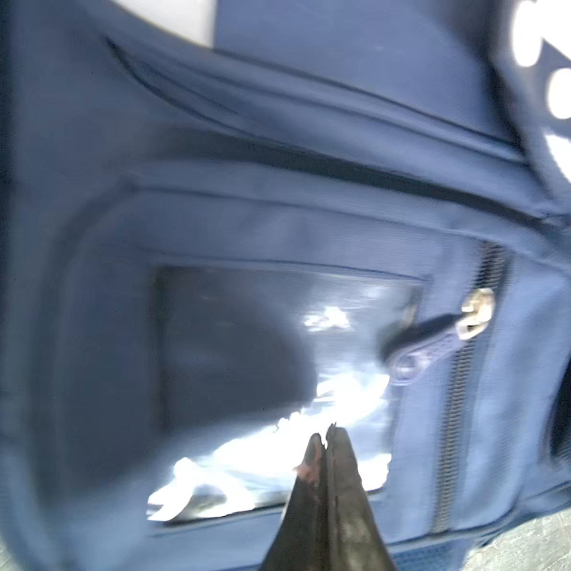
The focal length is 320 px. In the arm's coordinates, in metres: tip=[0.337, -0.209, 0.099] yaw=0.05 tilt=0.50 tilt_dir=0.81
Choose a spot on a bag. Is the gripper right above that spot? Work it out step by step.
Bag: pixel (292, 264)
Going straight down, the gripper lands at: (295, 405)
Offset right in the picture ≈ -0.004 m
Offset up in the picture ≈ 0.052 m
Picture right, in the arm's axes = (cos(yaw), sin(yaw)) = (cos(0.05), sin(0.05)) = (0.999, 0.050)
Picture up, in the arm's axes = (-sin(yaw), cos(yaw)) = (-0.050, 0.999)
Move = offset right × picture right + offset up × picture up = -0.004 × (0.999, 0.050) + 0.052 × (-0.050, 0.999) = (-0.007, 0.052) m
Goal = tip + move = (0.337, -0.209) + (-0.007, 0.052) = (0.330, -0.157) m
Length of the move = √((-0.007)² + 0.052²) = 0.052 m
Lined up (within 0.02 m)? 0.052 ≥ 0.02, so no
